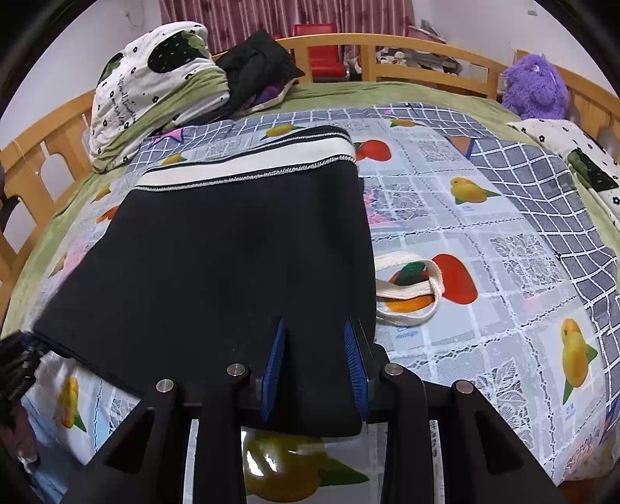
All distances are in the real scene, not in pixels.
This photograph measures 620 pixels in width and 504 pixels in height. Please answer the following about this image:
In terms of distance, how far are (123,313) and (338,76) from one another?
6.038ft

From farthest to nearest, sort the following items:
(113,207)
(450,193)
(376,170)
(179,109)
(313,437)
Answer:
(179,109) → (113,207) → (376,170) → (450,193) → (313,437)

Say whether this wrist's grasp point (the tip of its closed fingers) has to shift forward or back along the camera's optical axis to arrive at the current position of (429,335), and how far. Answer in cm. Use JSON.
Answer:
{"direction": "forward", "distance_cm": 2.2}

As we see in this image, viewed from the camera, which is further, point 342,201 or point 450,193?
point 450,193

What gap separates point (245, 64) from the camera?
0.55 metres

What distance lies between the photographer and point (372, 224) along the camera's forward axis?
231mm

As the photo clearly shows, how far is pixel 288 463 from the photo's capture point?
0.10 meters

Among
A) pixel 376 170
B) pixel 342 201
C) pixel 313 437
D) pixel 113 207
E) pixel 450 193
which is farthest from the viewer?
pixel 113 207

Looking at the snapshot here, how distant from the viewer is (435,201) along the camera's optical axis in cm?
24.7

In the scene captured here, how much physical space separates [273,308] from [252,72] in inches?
29.32

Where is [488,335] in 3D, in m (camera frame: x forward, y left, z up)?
(0.140, -0.131, -0.054)

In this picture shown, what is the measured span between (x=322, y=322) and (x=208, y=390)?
7.2 cm

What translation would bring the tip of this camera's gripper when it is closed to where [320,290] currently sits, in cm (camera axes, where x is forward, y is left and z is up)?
(0.3, -0.2, 2.2)

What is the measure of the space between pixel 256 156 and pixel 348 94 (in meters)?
0.66

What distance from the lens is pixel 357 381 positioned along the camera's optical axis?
0.255 ft

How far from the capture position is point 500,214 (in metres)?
0.22

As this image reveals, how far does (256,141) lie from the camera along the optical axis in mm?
390

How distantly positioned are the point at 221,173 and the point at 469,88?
1.25 metres

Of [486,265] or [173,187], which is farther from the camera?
[173,187]

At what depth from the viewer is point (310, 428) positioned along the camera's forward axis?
0.10 meters

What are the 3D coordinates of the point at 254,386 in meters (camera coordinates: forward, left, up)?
(0.068, 0.020, -0.040)

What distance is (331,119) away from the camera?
0.42 meters

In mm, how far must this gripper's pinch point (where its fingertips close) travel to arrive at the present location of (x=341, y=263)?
41

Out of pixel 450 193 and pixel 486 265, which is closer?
pixel 486 265

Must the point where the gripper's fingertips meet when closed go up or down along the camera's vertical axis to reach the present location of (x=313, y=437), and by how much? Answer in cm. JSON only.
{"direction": "down", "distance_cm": 6.8}

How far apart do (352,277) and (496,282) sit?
14.6 centimetres

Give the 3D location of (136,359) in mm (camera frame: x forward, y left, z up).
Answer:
(119, 121, -65)
